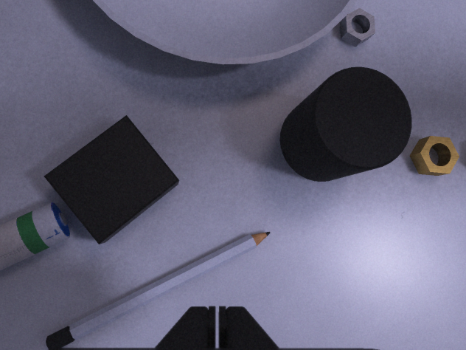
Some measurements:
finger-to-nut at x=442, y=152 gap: 166 mm
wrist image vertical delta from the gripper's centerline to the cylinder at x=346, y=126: Up: 64 mm
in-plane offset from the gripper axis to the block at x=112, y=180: Left: 46 mm, up: 41 mm
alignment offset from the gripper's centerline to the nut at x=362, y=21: Right: 80 mm, up: 123 mm
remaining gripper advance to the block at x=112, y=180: 59 mm
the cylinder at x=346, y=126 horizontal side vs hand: Right
